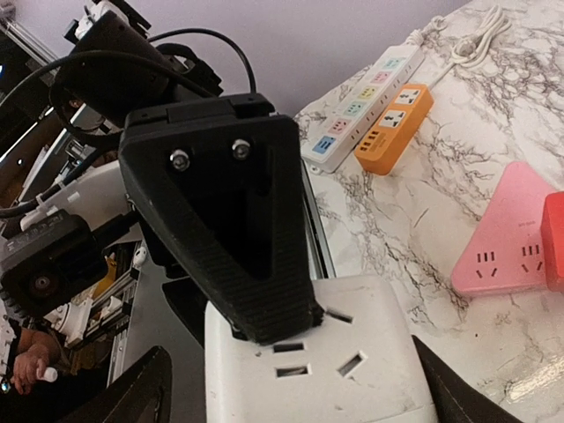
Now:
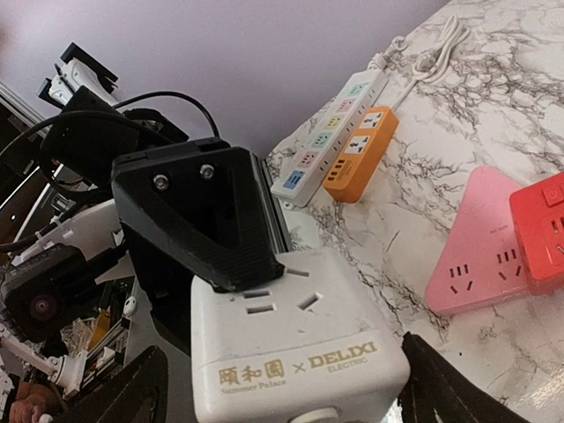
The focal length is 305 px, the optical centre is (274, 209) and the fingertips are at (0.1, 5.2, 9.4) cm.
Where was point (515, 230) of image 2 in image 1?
[541, 227]
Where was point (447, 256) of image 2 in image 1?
[476, 241]
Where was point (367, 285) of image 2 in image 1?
[392, 258]
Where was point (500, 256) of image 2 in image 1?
[524, 249]
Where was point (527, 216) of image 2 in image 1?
[560, 219]
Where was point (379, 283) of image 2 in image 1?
[404, 257]
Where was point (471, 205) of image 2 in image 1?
[503, 197]
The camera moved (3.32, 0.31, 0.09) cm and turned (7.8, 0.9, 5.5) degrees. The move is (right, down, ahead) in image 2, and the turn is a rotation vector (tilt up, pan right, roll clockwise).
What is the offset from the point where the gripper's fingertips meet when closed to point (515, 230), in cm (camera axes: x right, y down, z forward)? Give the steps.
Match in image 1: (541, 227)
Lens distortion: too large to triangulate
Depth ≈ 17.2 cm
Right of the camera ≈ 17.3 cm
Down from the camera ≈ 1.5 cm
From the fingertips = (right, down, depth) - fingertips = (17.3, 1.5, 17.2) - (0.1, 5.2, 9.4) = (17.2, -3.7, 7.8) cm
Would the fingertips close on that exact spot? no
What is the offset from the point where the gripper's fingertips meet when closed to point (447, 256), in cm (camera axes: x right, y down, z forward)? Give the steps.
Match in image 1: (476, 241)
Lens distortion: too large to triangulate
Depth ≈ 22.4 cm
Right of the camera ≈ 14.3 cm
Down from the camera ≈ 3.9 cm
From the fingertips = (right, down, depth) - fingertips = (14.3, 3.9, 22.4) - (0.1, 5.2, 9.4) = (14.2, -1.3, 13.0) cm
Would the fingertips close on that exact spot? no
